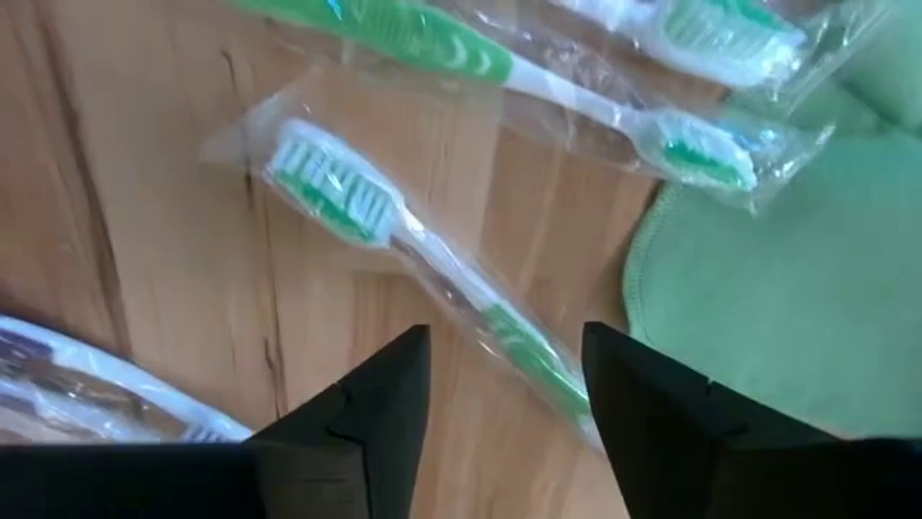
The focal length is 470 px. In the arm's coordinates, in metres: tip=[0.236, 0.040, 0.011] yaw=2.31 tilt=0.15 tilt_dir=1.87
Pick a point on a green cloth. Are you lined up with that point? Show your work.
Green cloth: pixel (772, 297)
Where the gripper would land: (507, 315)
Offset right in the picture: about 0.077 m
Offset up in the picture: about -0.003 m
Picture right, in the arm's axes = (cos(yaw), sin(yaw)) = (cos(2.31), sin(2.31)) = (-0.674, 0.739)
Picture up, in the arm's axes = (-sin(yaw), cos(yaw)) = (-0.739, -0.674)
Move = offset right * picture right + offset up * picture up = 0.077 * (-0.674, 0.739) + (-0.003) * (-0.739, -0.674) = (-0.050, 0.059) m
Goal = tip + move = (0.236, 0.040) + (-0.050, 0.059) = (0.186, 0.099) m
Length of the move = sqrt((-0.050)^2 + 0.059^2) = 0.077 m
Lined up (within 0.02 m)? 0.077 >= 0.02, so no
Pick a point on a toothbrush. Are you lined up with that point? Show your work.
Toothbrush: pixel (411, 30)
Where the gripper would land: (507, 315)
Offset right in the picture: about -0.021 m
Offset up in the picture: about 0.065 m
Picture right, in the arm's axes = (cos(yaw), sin(yaw)) = (cos(2.31), sin(2.31)) = (-0.674, 0.739)
Picture up, in the arm's axes = (-sin(yaw), cos(yaw)) = (-0.739, -0.674)
Move = offset right * picture right + offset up * picture up = -0.021 * (-0.674, 0.739) + 0.065 * (-0.739, -0.674) = (-0.034, -0.059) m
Goal = tip + move = (0.236, 0.040) + (-0.034, -0.059) = (0.202, -0.019) m
Length of the move = sqrt((-0.034)^2 + (-0.059)^2) = 0.068 m
Lined up (within 0.02 m)? 0.068 >= 0.02, so no
